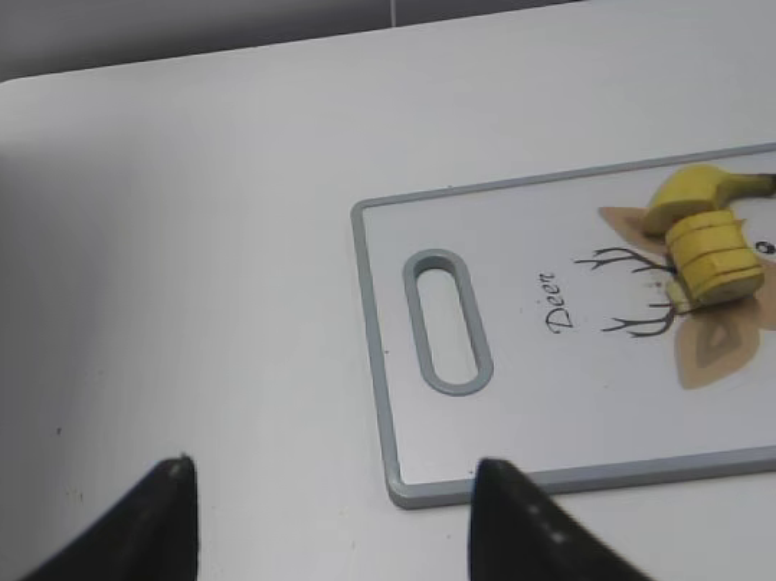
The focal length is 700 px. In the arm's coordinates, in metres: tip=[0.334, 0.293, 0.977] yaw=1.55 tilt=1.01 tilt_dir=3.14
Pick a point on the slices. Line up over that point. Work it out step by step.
Slices: at (716, 256)
Where the gripper would land: below the picture
Gap right in the picture ≈ 0.207 m
Gap up in the picture ≈ 0.218 m
Picture right, in the arm's axes = (cos(yaw), sin(yaw)) = (cos(1.55), sin(1.55)) = (0.021, 1.000)
Picture up, in the arm's axes = (-sin(yaw), cos(yaw)) = (-1.000, 0.021)
Move = gap right · picture right + gap up · picture up = 0.207 · (0.021, 1.000) + 0.218 · (-1.000, 0.021) = (-0.214, 0.212) m
Goal = tip + move = (0.334, 0.293) + (-0.214, 0.212) = (0.120, 0.505) m
Length of the move = √((-0.214)² + 0.212²) = 0.301 m
Lined up already (within 0.02 m)? 0.301 ≥ 0.02, so no
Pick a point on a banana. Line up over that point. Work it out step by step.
Banana: at (698, 187)
Where the gripper would land: below the picture
Gap right in the picture ≈ 0.214 m
Gap up in the picture ≈ 0.275 m
Picture right, in the arm's axes = (cos(yaw), sin(yaw)) = (cos(1.55), sin(1.55)) = (0.021, 1.000)
Picture up, in the arm's axes = (-sin(yaw), cos(yaw)) = (-1.000, 0.021)
Move = gap right · picture right + gap up · picture up = 0.214 · (0.021, 1.000) + 0.275 · (-1.000, 0.021) = (-0.271, 0.220) m
Goal = tip + move = (0.334, 0.293) + (-0.271, 0.220) = (0.063, 0.513) m
Length of the move = √((-0.271)² + 0.220²) = 0.349 m
Lined up already (within 0.02 m)? 0.349 ≥ 0.02, so no
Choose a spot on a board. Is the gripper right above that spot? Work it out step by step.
Board: at (503, 417)
Where the gripper would land: below the picture
Gap right in the picture ≈ 0.089 m
Gap up in the picture ≈ 0.141 m
Picture right, in the arm's axes = (cos(yaw), sin(yaw)) = (cos(1.55), sin(1.55)) = (0.021, 1.000)
Picture up, in the arm's axes = (-sin(yaw), cos(yaw)) = (-1.000, 0.021)
Move = gap right · picture right + gap up · picture up = 0.089 · (0.021, 1.000) + 0.141 · (-1.000, 0.021) = (-0.139, 0.092) m
Goal = tip + move = (0.334, 0.293) + (-0.139, 0.092) = (0.195, 0.385) m
Length of the move = √((-0.139)² + 0.092²) = 0.167 m
Lined up (within 0.02 m)? 0.167 ≥ 0.02, so no
